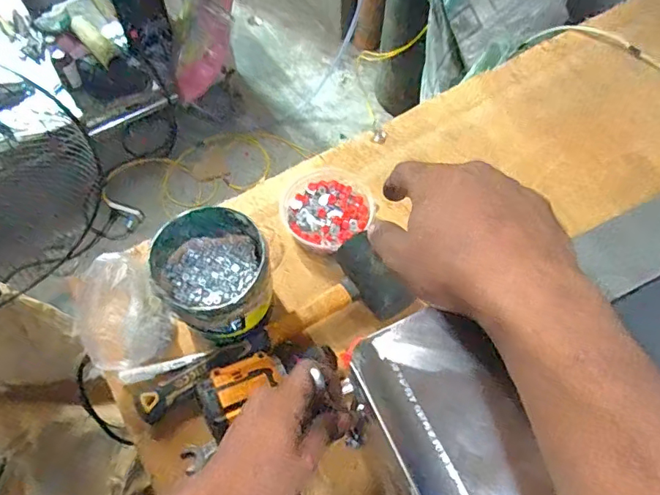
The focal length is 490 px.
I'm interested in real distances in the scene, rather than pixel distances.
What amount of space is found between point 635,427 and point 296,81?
1812mm

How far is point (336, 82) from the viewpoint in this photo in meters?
1.75

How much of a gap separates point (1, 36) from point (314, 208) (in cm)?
145.6

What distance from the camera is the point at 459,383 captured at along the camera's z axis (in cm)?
24.9

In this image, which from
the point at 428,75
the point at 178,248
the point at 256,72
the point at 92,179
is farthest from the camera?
the point at 256,72

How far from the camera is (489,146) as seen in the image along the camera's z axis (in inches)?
27.29

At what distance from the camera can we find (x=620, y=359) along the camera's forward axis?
0.640 ft

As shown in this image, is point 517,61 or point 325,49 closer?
point 517,61

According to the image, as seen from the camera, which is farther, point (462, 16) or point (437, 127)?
point (462, 16)

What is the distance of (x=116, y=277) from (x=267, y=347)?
17.3 cm

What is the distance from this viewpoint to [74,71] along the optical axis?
4.717 ft

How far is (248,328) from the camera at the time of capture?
0.53 metres

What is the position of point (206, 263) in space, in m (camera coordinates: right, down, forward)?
(-0.128, 0.017, 0.508)

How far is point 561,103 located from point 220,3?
1.00 meters

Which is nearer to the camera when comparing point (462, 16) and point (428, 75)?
point (462, 16)

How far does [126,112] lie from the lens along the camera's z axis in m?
1.56

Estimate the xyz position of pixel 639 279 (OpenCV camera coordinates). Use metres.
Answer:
(0.174, 0.018, 0.276)

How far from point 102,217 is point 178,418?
1.30m

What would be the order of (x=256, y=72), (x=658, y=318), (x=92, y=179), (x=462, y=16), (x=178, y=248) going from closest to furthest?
(x=658, y=318) < (x=178, y=248) < (x=462, y=16) < (x=92, y=179) < (x=256, y=72)

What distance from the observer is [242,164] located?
1.69 meters

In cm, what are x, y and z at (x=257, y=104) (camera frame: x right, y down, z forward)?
(-24.6, -48.9, 167.7)

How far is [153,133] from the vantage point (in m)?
1.61

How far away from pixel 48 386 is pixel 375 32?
1.35m
